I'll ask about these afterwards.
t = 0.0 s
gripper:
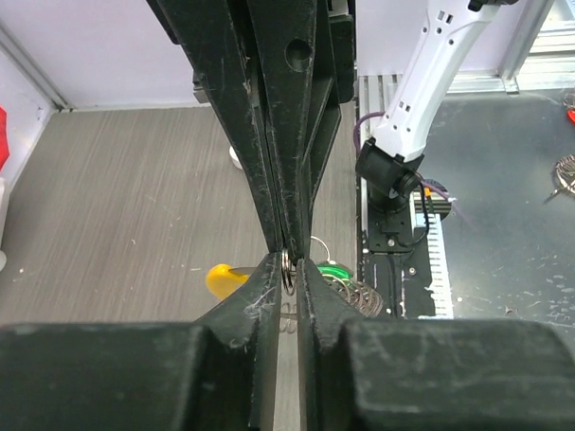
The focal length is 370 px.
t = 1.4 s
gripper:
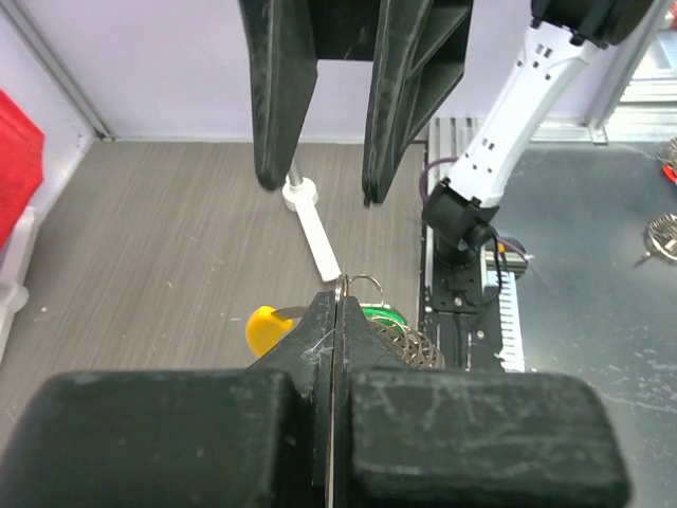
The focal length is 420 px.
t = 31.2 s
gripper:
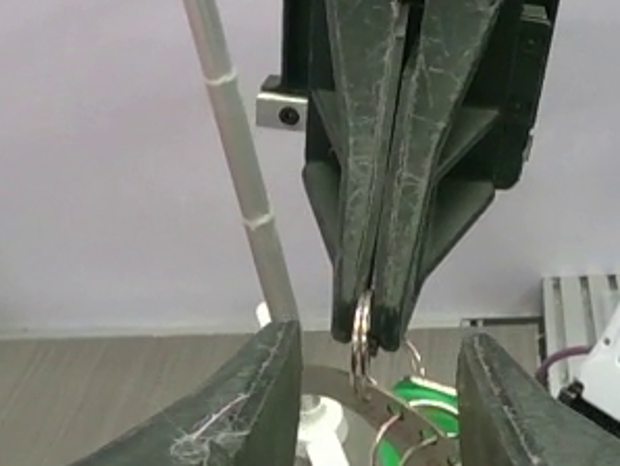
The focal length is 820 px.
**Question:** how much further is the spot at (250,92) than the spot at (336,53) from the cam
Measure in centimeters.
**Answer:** 60.8 cm

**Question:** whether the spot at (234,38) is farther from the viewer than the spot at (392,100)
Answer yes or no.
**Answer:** Yes

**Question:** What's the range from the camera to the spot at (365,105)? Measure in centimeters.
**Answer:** 17.1 cm

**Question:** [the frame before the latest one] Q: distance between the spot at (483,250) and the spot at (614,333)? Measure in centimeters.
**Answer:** 20.0 cm

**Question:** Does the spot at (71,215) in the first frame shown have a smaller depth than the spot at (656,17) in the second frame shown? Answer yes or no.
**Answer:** No

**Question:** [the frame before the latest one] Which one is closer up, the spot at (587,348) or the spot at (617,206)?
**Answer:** The spot at (587,348)

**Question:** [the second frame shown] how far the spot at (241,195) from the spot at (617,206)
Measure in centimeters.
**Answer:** 62.2 cm

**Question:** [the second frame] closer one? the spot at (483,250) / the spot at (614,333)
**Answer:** The spot at (614,333)

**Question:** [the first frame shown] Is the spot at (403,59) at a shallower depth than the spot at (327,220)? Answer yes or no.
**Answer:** No

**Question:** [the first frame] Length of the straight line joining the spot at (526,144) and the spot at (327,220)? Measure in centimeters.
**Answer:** 38.4 cm

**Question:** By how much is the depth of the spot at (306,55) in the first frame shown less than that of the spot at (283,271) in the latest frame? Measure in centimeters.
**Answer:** 52.7 cm

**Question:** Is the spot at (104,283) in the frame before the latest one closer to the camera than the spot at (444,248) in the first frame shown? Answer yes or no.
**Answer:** No

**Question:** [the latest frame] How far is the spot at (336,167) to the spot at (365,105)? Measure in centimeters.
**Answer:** 5.0 cm

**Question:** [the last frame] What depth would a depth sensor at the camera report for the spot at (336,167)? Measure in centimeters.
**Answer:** 22.0 cm

